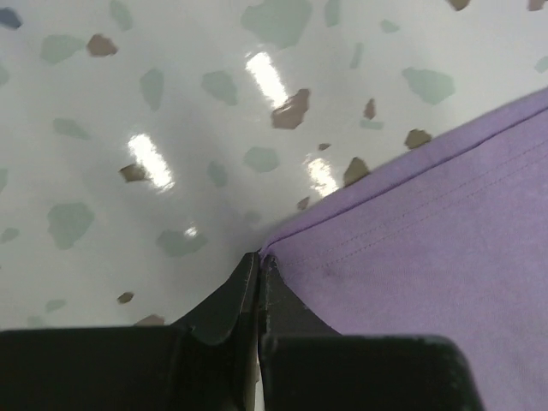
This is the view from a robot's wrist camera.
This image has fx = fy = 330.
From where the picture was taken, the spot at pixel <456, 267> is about 6 in away.
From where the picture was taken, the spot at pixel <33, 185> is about 5 in away.
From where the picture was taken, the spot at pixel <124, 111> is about 5 in away.
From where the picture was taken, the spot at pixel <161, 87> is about 5 in away.
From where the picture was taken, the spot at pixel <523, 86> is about 6 in away.
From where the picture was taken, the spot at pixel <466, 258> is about 6 in away.
